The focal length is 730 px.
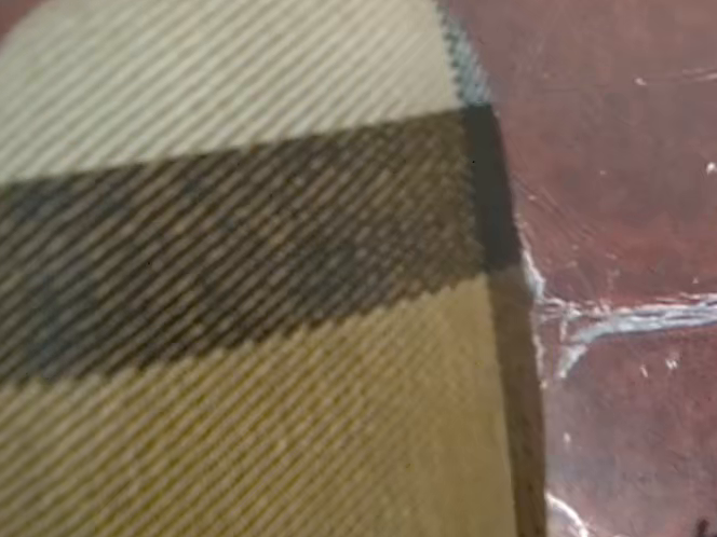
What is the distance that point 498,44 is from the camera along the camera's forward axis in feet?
0.366

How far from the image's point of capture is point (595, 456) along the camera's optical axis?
5.39 inches

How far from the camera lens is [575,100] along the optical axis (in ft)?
0.389

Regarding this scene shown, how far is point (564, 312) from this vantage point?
0.418ft

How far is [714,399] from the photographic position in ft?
0.472

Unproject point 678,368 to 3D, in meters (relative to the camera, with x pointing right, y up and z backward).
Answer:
(0.058, -0.016, -0.139)

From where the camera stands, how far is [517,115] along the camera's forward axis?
11.6 cm

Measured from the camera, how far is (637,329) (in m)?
0.134

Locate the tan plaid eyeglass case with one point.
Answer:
(256, 390)

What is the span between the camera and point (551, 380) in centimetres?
13.0
